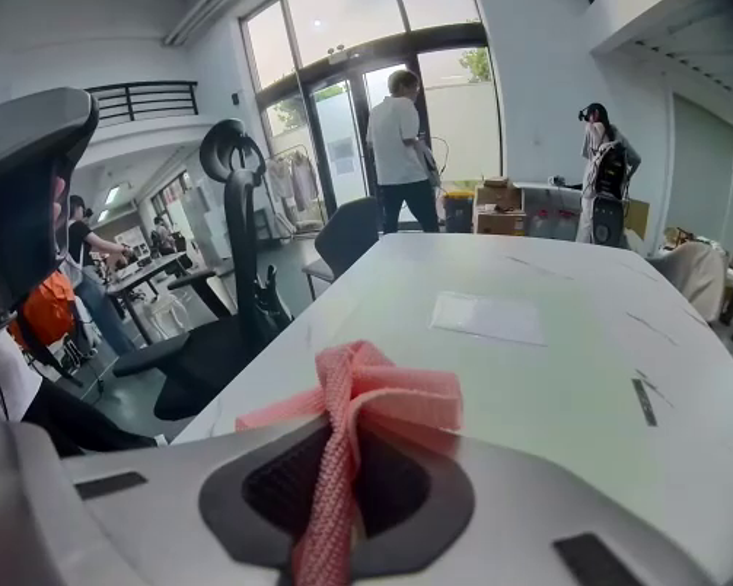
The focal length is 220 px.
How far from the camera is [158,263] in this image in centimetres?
140.6

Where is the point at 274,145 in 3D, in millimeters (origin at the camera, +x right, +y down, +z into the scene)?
(-1527, -2598, 3236)

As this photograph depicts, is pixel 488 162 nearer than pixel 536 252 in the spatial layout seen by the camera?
No

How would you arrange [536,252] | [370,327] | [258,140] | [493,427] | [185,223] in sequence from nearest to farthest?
[493,427]
[370,327]
[536,252]
[258,140]
[185,223]

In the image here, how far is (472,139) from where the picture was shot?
96.11 inches

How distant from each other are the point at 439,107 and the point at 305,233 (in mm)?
2941

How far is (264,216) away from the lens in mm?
3721

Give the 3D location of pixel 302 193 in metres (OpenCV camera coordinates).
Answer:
(-0.949, -1.534, 3.116)

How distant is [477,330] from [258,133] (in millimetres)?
4361

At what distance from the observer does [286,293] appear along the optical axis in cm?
227.8

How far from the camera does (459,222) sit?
2.756 m

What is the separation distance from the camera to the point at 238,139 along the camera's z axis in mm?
504

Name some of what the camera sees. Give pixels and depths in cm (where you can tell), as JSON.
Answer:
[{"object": "label", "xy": [487, 315], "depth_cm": 27.8}, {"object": "cloth", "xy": [375, 391]}, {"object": "mat", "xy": [571, 362]}]

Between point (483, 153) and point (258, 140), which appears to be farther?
point (258, 140)

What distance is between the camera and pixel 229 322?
822 mm

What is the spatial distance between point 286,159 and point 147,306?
9.160ft

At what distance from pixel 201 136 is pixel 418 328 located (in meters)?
4.975

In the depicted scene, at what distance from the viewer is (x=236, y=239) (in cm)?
43.7
